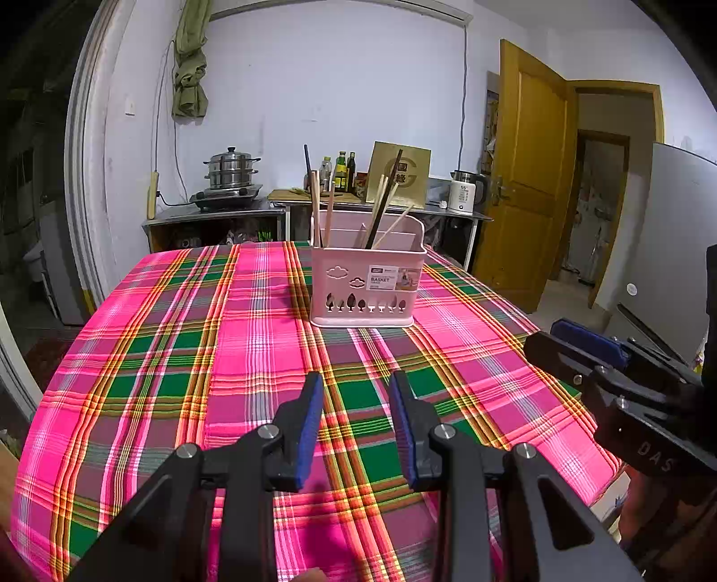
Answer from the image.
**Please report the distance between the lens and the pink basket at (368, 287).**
From the lens, the pink basket at (368, 287) is about 35.1 cm away.

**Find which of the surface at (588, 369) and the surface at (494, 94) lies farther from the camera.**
Between the surface at (588, 369) and the surface at (494, 94), the greater distance from the camera belongs to the surface at (494, 94).

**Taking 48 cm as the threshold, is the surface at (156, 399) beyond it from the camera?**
Nope

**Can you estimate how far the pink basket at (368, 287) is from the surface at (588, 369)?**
The Euclidean distance from the surface at (588, 369) to the pink basket at (368, 287) measures 27.9 cm.

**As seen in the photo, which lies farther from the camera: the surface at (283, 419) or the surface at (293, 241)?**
Seen from the camera, of the surface at (283, 419) and the surface at (293, 241) the further one is the surface at (293, 241).

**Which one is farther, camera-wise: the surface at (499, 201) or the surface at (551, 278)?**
Of the surface at (499, 201) and the surface at (551, 278), the camera is farther from the surface at (551, 278).

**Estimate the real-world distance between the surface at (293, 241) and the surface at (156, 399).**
In the real scene, the surface at (293, 241) and the surface at (156, 399) are separated by 53.9 cm, point to point.

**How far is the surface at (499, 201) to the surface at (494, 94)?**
A string stretched from the surface at (499, 201) to the surface at (494, 94) would measure 92.2 cm.

